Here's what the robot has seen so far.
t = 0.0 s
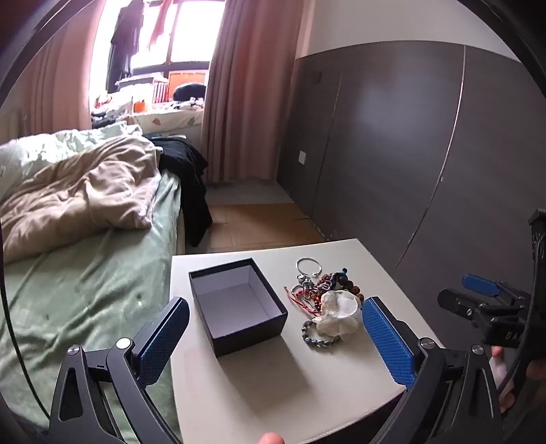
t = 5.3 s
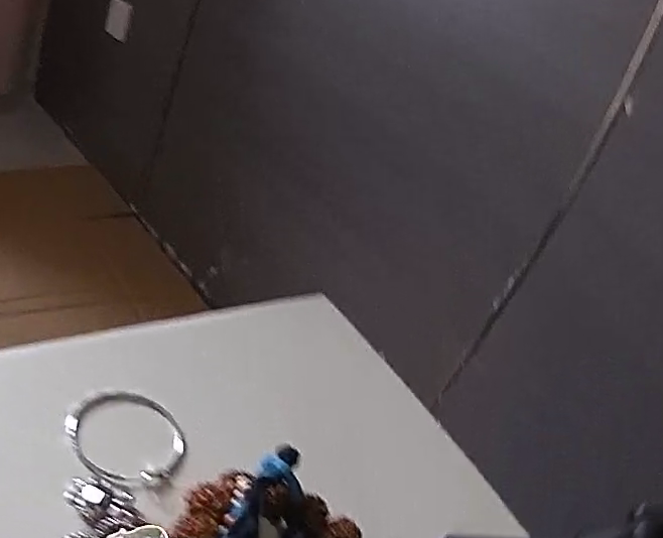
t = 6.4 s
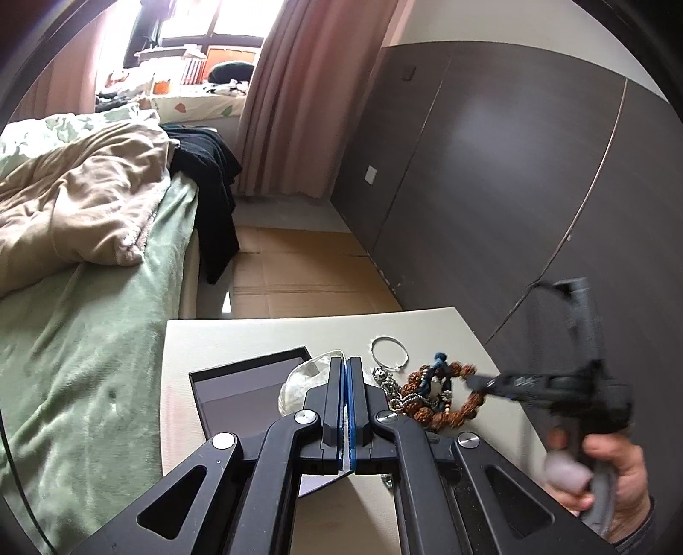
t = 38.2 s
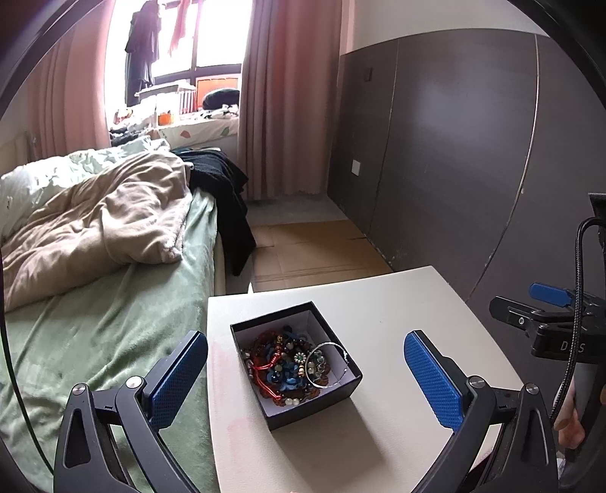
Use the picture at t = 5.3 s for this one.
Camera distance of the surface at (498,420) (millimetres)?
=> Around 709 millimetres.
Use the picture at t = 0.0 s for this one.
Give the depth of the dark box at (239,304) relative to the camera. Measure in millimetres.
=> Around 322 millimetres.
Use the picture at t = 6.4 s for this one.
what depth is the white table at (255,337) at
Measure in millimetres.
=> Around 285 millimetres.
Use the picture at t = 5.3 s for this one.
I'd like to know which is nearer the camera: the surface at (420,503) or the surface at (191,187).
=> The surface at (420,503).
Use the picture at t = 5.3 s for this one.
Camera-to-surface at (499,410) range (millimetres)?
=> Around 707 millimetres.
